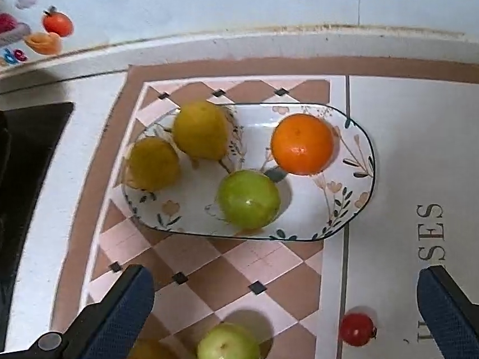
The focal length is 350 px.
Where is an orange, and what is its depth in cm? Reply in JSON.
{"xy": [303, 139], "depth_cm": 33.3}
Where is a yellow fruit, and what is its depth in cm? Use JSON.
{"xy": [201, 124], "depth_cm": 35.1}
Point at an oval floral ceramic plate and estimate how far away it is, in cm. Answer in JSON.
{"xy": [319, 205], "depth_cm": 35.2}
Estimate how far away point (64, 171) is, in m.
0.428
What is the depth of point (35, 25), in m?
0.419
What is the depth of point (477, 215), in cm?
33.1
